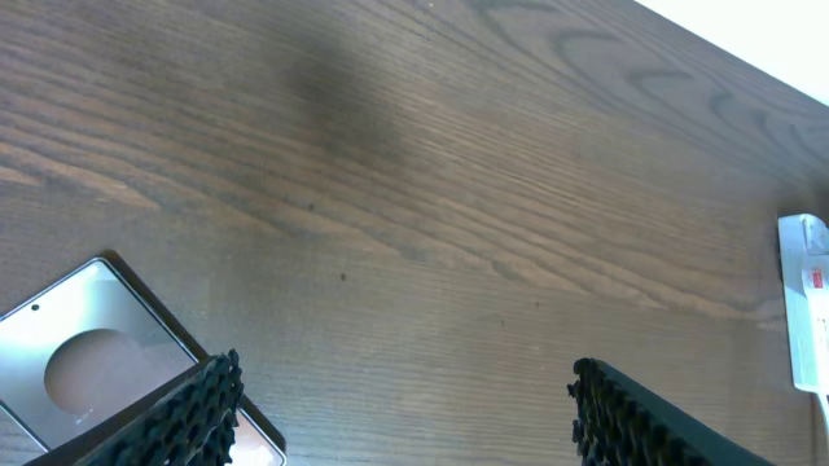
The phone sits 22.0 centimeters from the gripper's fingertips.
